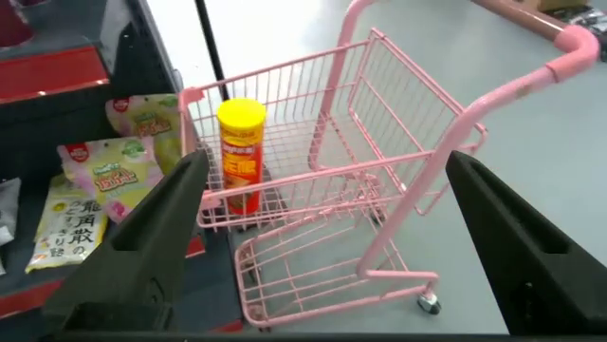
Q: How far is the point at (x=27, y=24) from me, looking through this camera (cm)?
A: 35.4 cm
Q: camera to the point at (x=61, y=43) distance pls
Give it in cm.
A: 34.5 cm
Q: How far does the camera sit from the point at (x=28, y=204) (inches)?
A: 28.4 in
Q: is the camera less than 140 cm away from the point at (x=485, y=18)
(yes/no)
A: No
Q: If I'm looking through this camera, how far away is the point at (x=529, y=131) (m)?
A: 1.671 m
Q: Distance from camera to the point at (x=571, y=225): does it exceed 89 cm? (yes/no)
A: Yes
